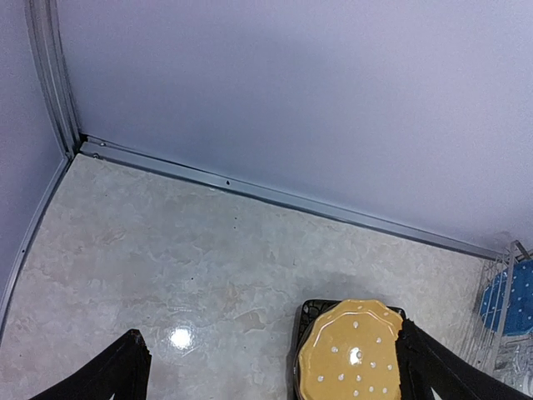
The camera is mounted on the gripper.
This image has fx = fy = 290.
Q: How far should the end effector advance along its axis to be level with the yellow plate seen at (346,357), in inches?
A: 6
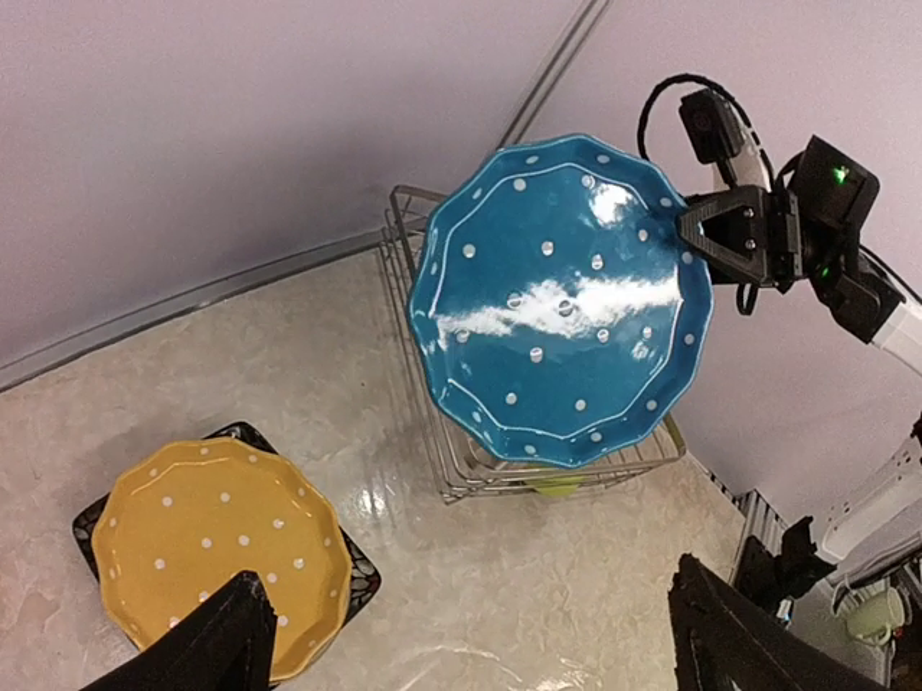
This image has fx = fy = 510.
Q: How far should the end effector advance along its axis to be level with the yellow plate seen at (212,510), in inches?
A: 8
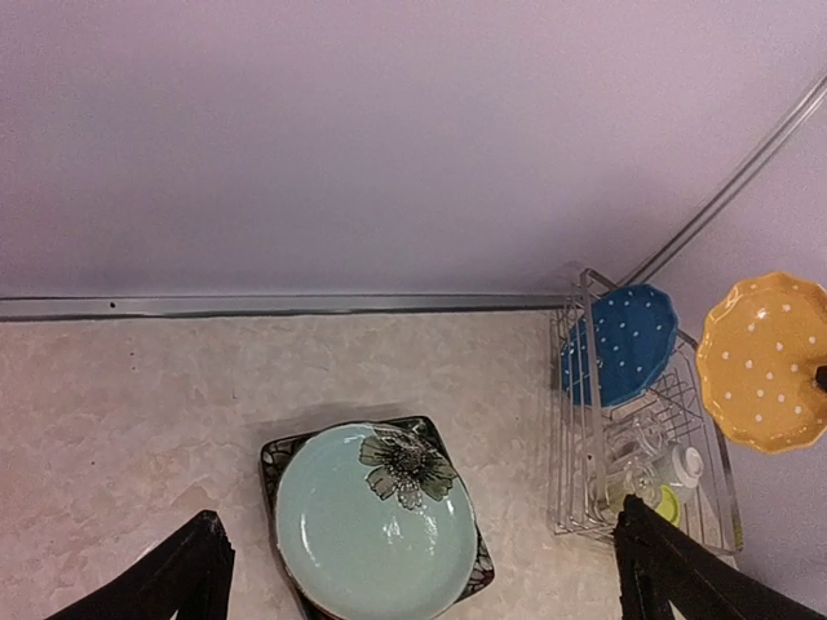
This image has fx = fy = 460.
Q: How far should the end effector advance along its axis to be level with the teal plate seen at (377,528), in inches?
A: 8
